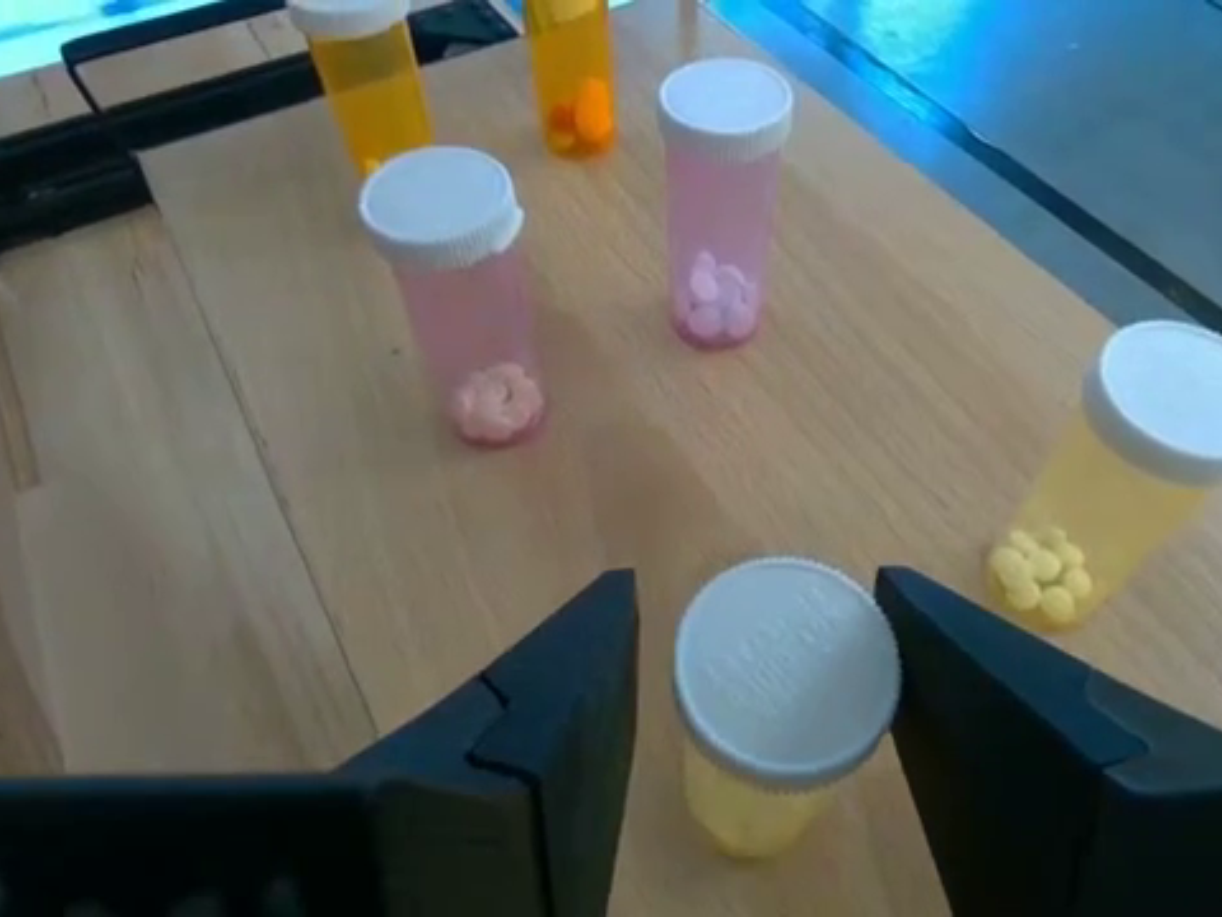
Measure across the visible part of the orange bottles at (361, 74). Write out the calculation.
Real span ≈ 2.4 cm
Endpoints: (325, 90), (414, 53)
Span in the image = √((414 − 325)² + (90 − 53)²) = 96 px
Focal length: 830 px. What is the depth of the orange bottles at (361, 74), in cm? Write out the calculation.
Distance = focal length × real span ÷ span in the image = 830 × 2.4 ÷ 96 = 20.8 cm
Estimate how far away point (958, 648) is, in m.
0.080
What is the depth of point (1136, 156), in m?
1.928
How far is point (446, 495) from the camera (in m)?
0.180
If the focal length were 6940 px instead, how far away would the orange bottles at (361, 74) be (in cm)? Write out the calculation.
Distance = focal length × real span ÷ span in the image = 6940 × 2.4 ÷ 96 = 173.5 cm
